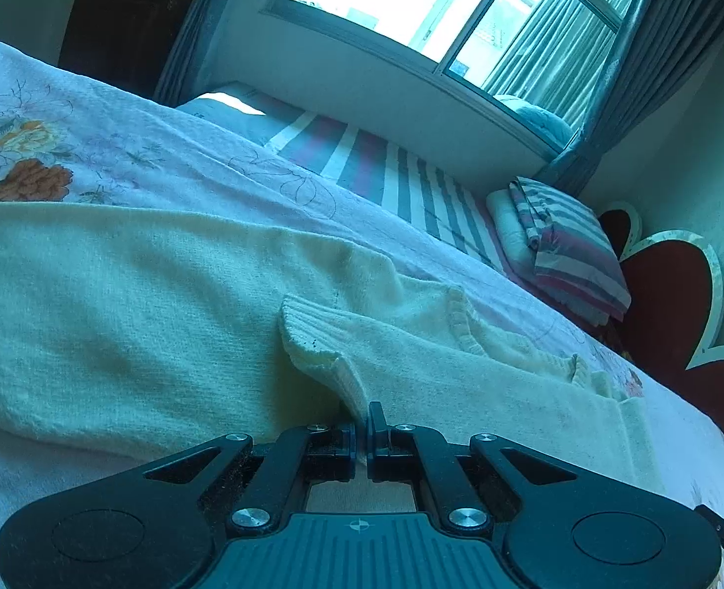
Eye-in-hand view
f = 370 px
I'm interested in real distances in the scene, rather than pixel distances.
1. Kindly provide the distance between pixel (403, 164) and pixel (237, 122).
0.75 m
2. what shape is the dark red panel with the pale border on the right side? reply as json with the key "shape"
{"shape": "heart"}
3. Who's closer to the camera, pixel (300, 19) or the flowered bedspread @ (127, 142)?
the flowered bedspread @ (127, 142)
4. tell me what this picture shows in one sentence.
a black two-jaw gripper is holding part of a cream knit garment laid out on a flowered bedspread, with a striped bed, a striped pillow and a curtained window behind it.
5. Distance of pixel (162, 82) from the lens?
1.31 m
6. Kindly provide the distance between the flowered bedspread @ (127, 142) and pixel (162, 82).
1.60 m
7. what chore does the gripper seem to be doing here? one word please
folding
